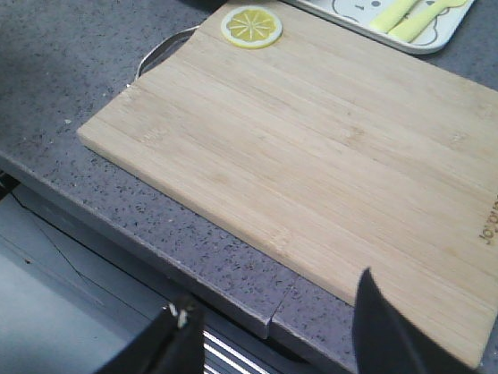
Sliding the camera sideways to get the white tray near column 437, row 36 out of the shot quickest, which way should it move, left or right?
left

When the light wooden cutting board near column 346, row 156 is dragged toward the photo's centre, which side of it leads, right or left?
left

